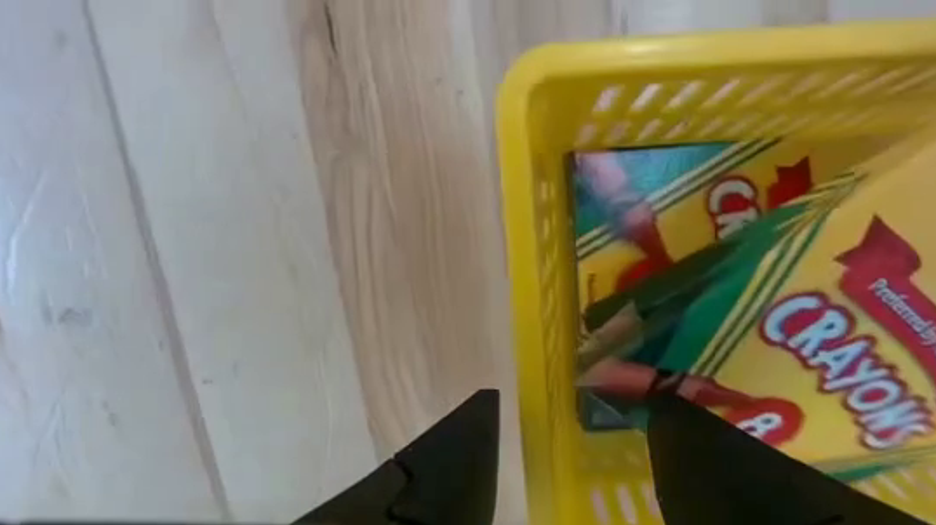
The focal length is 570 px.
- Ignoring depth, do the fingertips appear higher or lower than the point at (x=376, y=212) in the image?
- lower
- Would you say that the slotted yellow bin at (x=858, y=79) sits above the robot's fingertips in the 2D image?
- yes
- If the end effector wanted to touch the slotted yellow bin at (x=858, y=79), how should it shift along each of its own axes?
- right 4.7 cm, then up 6.0 cm, then forward 0.8 cm
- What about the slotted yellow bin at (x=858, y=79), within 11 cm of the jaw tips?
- yes
